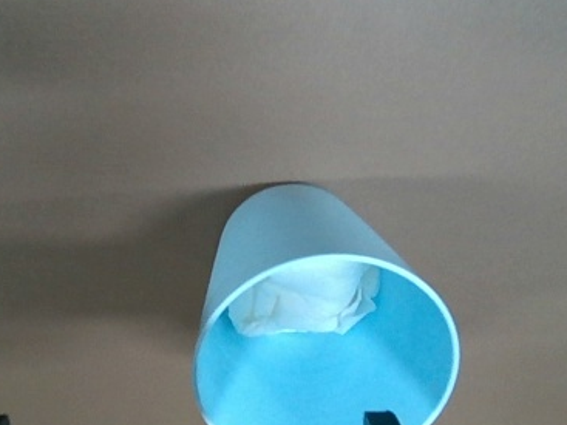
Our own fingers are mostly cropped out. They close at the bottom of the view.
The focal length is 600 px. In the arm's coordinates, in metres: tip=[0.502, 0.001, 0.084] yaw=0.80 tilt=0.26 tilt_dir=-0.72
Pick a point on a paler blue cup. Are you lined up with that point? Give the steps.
Paler blue cup: pixel (285, 397)
Spot straight below the gripper: (191, 386)
Offset right in the image ≈ 0.031 m
Offset up in the image ≈ -0.025 m
Image right, in the arm's axes = (cos(yaw), sin(yaw)) = (cos(0.80), sin(0.80)) = (0.697, 0.717)
Image up, in the arm's axes = (-sin(yaw), cos(yaw)) = (-0.717, 0.697)
Move = offset right × image right + offset up × image up = 0.031 × (0.697, 0.717) + (-0.025) × (-0.717, 0.697) = (0.040, 0.005) m
New position = tip + move = (0.502, 0.001) + (0.040, 0.005) = (0.542, 0.006) m
Distance to move = √(0.040² + 0.005²) = 0.040 m
Lined up (within 0.02 m)? 0.040 ≥ 0.02, so no
